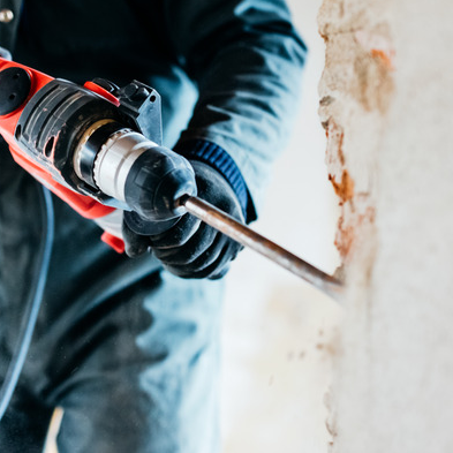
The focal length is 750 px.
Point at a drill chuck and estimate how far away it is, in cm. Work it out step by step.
Position in the image: (143, 174)
Opposite edges: (99, 150), (195, 194)
Span in pixels = sqrt((195 - 99)^2 + (194 - 150)^2) = 106 px
Physical span: about 8.0 cm
Distance from the camera = focal length * physical span / span in pixels = 750 * 8.0 / 106 = 56.6 cm
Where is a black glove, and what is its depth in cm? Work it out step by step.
Position in the image: (191, 233)
Opposite edges: (131, 256), (235, 197)
Span in pixels = sqrt((235 - 131)^2 + (256 - 197)^2) = 120 px
Physical span: about 10.6 cm
Distance from the camera = focal length * physical span / span in pixels = 750 * 10.6 / 120 = 66.2 cm
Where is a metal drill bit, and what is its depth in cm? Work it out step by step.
Position in the image: (262, 246)
Opposite edges: (179, 198), (341, 293)
Span in pixels = sqrt((341 - 179)^2 + (293 - 198)^2) = 188 px
Physical span: about 14.0 cm
Distance from the camera = focal length * physical span / span in pixels = 750 * 14.0 / 188 = 55.9 cm
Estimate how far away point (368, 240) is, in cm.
53.9
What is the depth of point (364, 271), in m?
0.538
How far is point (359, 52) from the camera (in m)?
0.548
